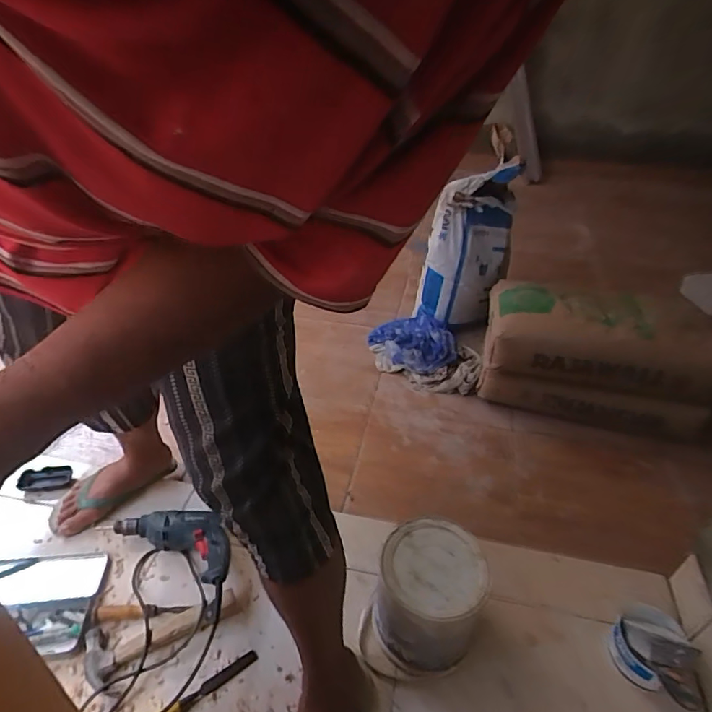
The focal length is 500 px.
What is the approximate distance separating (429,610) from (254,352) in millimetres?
526

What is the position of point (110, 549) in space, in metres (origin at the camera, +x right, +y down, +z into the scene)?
(-0.493, 0.387, 0.995)

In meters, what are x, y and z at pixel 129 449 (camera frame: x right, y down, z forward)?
(-0.476, 0.197, 1.045)

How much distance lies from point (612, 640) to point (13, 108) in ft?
3.475

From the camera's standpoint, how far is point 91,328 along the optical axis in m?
0.313

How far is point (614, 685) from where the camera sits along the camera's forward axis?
83.1cm

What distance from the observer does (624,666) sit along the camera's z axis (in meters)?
0.833

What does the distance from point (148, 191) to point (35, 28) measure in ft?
0.263

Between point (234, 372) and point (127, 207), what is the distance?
246mm

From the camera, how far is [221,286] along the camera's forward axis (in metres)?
0.337

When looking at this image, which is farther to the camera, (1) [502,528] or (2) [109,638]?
(1) [502,528]

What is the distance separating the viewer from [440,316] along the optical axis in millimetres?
1658

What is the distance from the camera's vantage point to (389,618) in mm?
810

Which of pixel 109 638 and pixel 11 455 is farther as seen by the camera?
pixel 109 638

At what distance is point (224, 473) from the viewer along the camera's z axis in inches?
20.04

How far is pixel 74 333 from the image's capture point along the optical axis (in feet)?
1.023

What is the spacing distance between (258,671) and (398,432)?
2.192 ft

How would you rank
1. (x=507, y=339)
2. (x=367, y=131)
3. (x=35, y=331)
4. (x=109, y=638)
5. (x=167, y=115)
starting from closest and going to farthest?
(x=167, y=115) → (x=367, y=131) → (x=35, y=331) → (x=109, y=638) → (x=507, y=339)

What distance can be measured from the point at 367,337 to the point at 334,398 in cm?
34.1

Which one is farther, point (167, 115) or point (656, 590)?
point (656, 590)

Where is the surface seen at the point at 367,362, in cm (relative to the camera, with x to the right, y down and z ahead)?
(3.9, 2.0, 160.8)

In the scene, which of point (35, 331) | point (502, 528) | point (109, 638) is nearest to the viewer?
point (35, 331)

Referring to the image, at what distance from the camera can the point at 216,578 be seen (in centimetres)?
87.7
